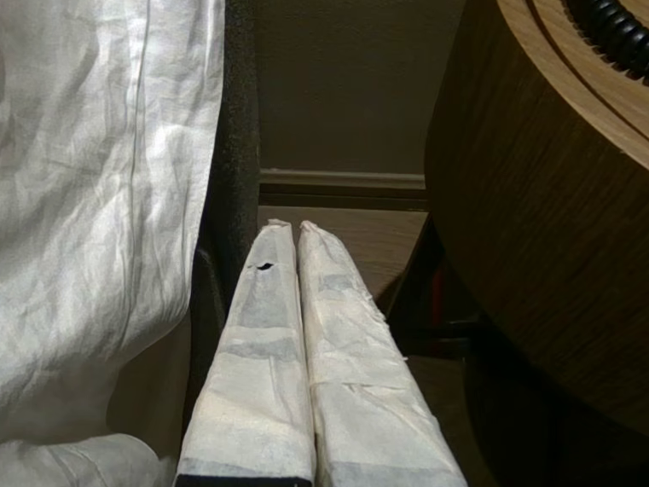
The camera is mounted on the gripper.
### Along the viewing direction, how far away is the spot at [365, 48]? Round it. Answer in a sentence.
Its depth is about 72 cm.

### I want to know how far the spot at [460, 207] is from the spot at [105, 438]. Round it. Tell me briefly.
Best guess: 25 cm.

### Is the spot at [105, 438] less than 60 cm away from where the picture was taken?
yes

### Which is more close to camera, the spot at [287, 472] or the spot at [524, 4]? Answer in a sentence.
The spot at [287, 472] is closer.

